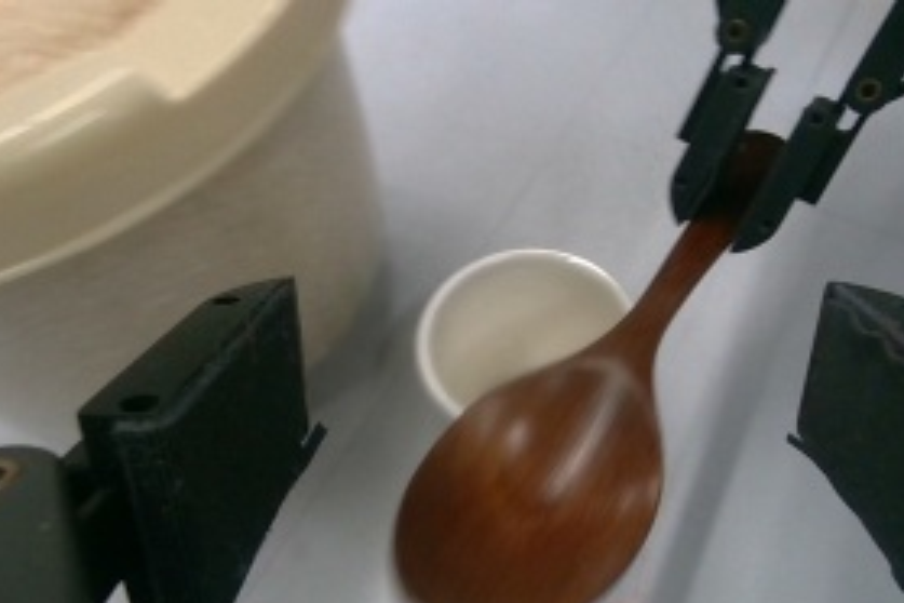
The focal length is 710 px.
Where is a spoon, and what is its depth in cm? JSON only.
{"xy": [536, 487], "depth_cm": 13.2}
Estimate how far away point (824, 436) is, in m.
0.10
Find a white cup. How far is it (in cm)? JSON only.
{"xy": [529, 303], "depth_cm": 22.4}
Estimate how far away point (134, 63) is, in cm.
13.9
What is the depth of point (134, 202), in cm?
14.3
